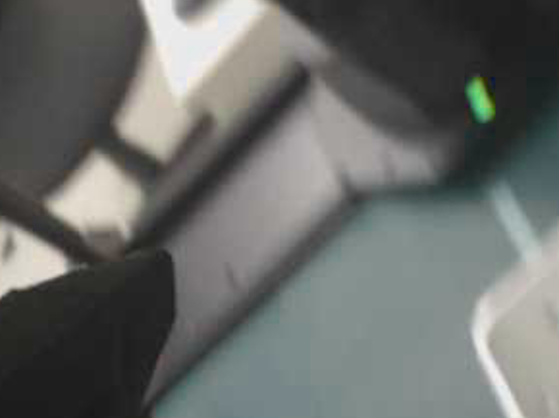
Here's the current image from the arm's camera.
If I drew a straight line from the surface at (12,29) to the surface at (517,91), how long would it be in cm?
118.4 centimetres
Along the viewing direction, how far away is the surface at (201,307) in cm?
75.4 centimetres
Estimate how far from the lens the surface at (396,345) is. Use cm.
62.5 centimetres
Which of the surface at (517,91) and the surface at (224,262) is at the greater distance from the camera?
The surface at (224,262)
